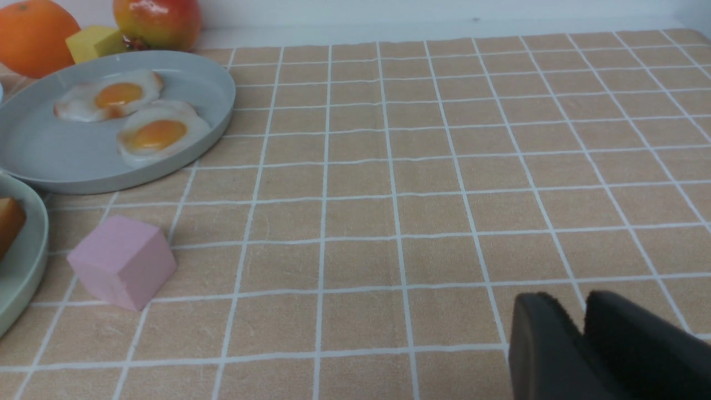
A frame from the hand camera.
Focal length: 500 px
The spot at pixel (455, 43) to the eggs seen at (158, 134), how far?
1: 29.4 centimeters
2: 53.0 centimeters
1: 29.4 centimeters
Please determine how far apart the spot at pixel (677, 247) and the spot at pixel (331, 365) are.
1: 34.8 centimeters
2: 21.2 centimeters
2: 21.2 centimeters
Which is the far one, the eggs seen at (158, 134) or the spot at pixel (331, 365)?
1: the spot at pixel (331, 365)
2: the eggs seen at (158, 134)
2: the eggs seen at (158, 134)
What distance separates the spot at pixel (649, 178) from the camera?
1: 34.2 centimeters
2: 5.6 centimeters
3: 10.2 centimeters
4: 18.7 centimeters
1: 34.2 centimeters
